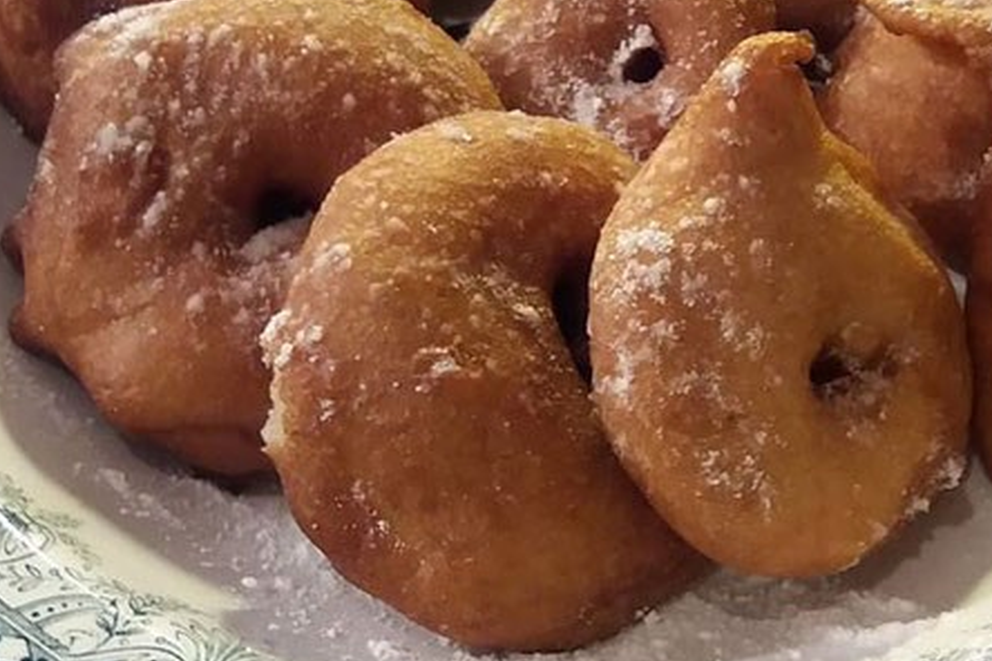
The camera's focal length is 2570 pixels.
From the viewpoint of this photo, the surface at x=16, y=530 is 48 cm away.
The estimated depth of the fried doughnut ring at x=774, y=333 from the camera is 47 cm.
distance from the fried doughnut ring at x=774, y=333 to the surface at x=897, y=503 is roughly 4 cm
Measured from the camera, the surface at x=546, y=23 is 54 cm away.
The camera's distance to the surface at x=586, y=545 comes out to 47 cm.
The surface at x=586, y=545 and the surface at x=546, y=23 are 12 cm apart.
